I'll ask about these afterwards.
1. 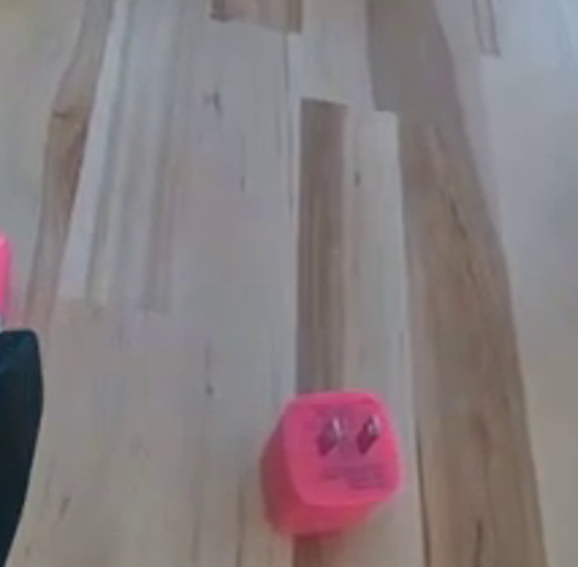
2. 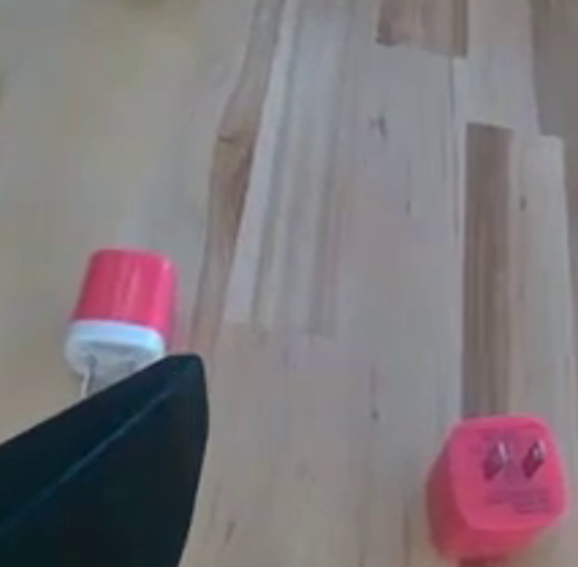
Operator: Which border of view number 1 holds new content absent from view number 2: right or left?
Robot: Right
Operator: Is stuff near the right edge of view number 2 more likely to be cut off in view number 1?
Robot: No
